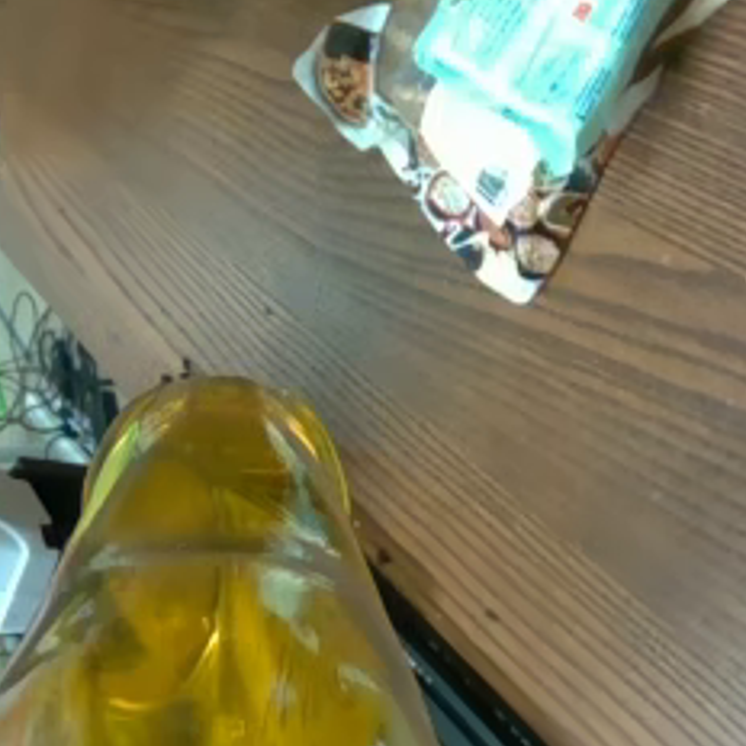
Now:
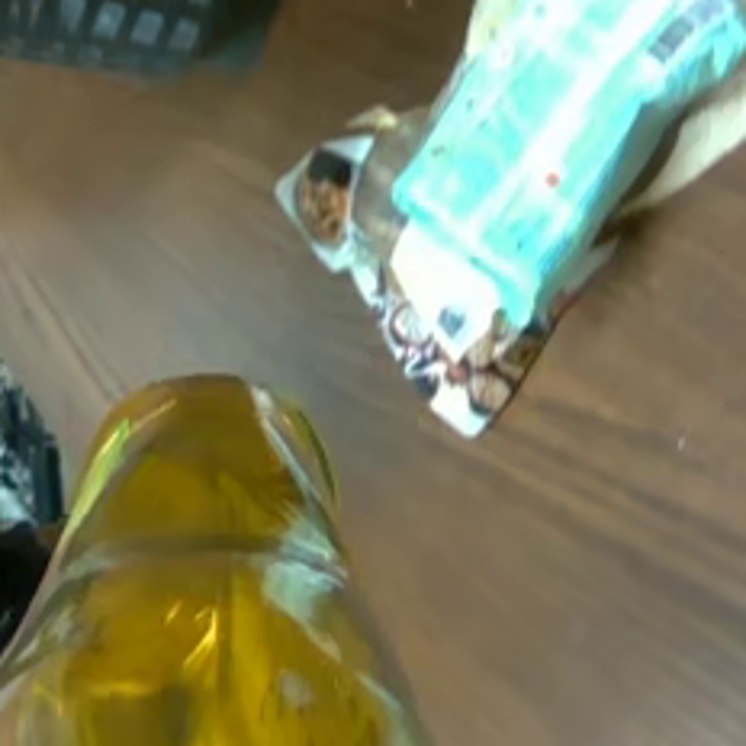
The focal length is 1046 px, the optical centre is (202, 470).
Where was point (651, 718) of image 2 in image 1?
[740, 570]
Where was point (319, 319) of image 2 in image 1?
[354, 205]
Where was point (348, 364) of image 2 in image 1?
[389, 248]
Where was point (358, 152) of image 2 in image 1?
[375, 21]
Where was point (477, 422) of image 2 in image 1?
[528, 288]
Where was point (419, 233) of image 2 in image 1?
[447, 92]
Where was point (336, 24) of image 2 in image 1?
out of view
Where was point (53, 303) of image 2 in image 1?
[84, 234]
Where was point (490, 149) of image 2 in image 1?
out of view
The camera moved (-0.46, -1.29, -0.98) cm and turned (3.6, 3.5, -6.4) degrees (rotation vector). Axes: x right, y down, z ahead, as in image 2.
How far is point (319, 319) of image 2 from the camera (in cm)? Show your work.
In image 1: (354, 205)
Lens distortion: small
With the camera's turn undone = (354, 205) rotated by (-3.6, -3.5, 6.4) degrees = (312, 290)
Disparity in y = 290 - 319 = -29 px
Pixels from centre = 290 - 470 = -180 px
Depth = (focal length * move down - pixels from centre * move ahead) / disparity = (1046 * (-1.29) - (-180) * (-0.98)) / (-29) = (-1349.34 - 176.4) / (-29) = -1525.74 / (-29) = 52.6 cm
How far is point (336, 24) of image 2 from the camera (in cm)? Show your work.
In image 1: out of view, so can't triangulate
Depth ~ 52.5 cm
